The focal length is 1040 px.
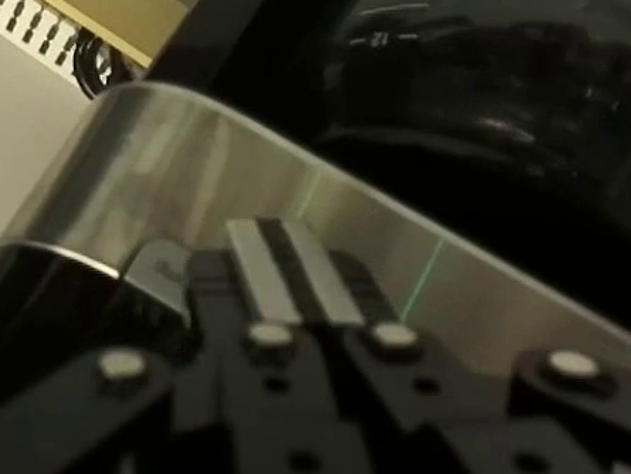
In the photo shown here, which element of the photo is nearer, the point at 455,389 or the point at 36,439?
the point at 36,439

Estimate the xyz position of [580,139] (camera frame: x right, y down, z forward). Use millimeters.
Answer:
(62, -24, 270)

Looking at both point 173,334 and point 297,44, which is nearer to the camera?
point 173,334

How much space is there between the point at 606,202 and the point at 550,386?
0.143 m

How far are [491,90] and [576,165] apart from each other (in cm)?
2.7

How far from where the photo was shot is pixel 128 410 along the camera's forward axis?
11.2 centimetres

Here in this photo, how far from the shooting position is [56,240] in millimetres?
194

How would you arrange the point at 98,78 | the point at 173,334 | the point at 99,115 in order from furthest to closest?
the point at 98,78, the point at 99,115, the point at 173,334

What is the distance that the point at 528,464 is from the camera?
0.345 ft

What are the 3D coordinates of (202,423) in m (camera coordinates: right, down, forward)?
(-0.013, 0.022, 0.123)

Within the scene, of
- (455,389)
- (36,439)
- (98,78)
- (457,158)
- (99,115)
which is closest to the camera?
(36,439)

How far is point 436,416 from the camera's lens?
4.56 inches

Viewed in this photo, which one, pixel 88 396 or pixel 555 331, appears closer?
pixel 88 396

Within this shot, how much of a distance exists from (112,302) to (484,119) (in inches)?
4.67

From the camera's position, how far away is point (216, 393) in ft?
0.417

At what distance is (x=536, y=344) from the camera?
20.7cm

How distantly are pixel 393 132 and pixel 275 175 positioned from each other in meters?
0.072

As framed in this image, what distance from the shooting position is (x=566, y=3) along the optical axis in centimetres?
28.4

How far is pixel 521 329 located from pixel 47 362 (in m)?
0.089

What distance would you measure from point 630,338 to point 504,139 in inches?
2.83

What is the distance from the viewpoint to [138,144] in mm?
207

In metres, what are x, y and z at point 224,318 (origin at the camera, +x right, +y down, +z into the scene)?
(-0.013, 0.011, 0.146)

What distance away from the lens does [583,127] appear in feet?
0.889
